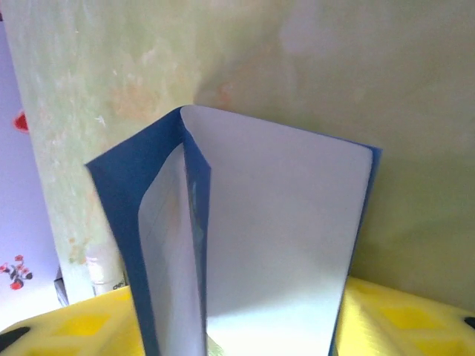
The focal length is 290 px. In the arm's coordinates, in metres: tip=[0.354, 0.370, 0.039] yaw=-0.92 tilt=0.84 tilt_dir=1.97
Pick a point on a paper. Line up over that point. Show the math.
Paper: pixel (233, 209)
Going straight down, the gripper lands at: (260, 282)
Error right in the image ≈ -0.012 m
Error up in the image ≈ 0.023 m
Image right, in the arm's axes = (cos(yaw), sin(yaw)) = (cos(-0.92), sin(-0.92)) = (0.606, -0.796)
Image up, in the arm's axes = (-sin(yaw), cos(yaw)) = (0.796, 0.606)
Move = error right × image right + error up × image up = -0.012 × (0.606, -0.796) + 0.023 × (0.796, 0.606) = (0.011, 0.023) m
Goal = tip + move = (0.354, 0.370) + (0.011, 0.023) = (0.365, 0.393) m
Distance to move = √(0.011² + 0.023²) = 0.025 m
Lined up already (within 0.02 m)? 0.025 ≥ 0.02, so no
